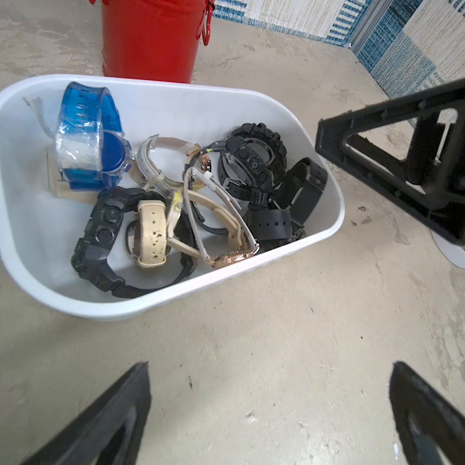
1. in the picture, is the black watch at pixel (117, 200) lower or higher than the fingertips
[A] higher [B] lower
A
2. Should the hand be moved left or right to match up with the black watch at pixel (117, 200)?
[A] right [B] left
B
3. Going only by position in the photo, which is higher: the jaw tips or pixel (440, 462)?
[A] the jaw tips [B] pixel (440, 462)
A
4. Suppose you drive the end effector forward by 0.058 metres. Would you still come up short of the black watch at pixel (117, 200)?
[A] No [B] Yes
B
